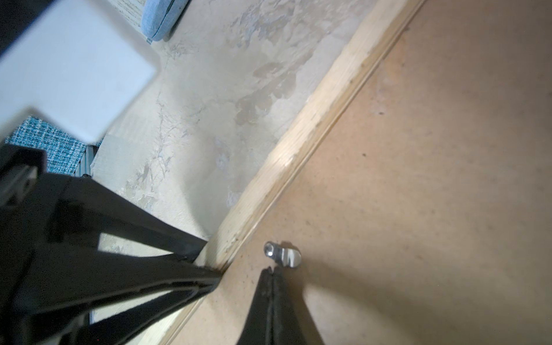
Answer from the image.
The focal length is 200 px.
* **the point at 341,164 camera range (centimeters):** 9.4
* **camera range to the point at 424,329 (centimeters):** 6.9
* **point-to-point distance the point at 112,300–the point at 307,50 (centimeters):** 16.0
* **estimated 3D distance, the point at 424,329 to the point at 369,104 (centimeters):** 8.4
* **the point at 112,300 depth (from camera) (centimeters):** 7.1
